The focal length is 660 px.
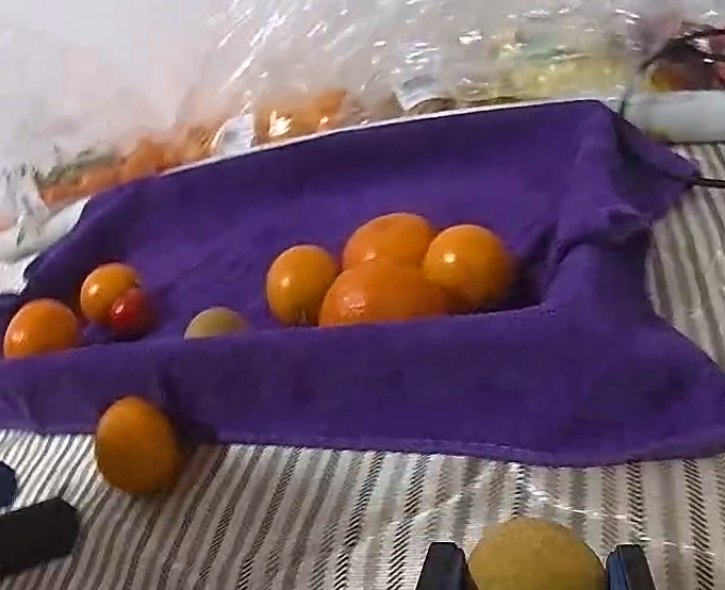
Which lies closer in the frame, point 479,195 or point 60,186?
point 479,195

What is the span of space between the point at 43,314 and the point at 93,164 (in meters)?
0.334

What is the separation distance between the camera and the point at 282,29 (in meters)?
0.500

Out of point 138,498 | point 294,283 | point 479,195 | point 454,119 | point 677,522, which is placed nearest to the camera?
point 677,522

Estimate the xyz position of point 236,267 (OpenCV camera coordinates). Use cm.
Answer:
(-6.8, -1.6, 35.0)

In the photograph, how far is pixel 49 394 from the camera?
0.267 metres

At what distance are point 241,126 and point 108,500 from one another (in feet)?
1.150

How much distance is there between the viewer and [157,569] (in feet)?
0.627

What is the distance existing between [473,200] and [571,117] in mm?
69

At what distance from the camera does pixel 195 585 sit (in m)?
0.181

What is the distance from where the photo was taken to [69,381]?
0.844 feet

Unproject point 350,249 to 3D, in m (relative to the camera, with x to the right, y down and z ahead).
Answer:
(-0.005, -0.018, 0.265)

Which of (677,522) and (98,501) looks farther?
(98,501)

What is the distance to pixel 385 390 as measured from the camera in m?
0.195

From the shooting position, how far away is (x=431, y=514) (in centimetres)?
17.4

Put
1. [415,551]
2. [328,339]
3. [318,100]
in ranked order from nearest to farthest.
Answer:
[415,551]
[328,339]
[318,100]

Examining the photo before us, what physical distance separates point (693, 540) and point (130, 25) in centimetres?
63.1

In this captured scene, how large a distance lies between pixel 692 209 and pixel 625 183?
0.137 ft

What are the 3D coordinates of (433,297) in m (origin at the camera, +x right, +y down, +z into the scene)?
(0.023, 0.001, 0.207)

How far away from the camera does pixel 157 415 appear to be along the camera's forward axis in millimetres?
225

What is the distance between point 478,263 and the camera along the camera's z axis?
223 mm

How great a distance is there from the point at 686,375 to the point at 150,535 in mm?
179
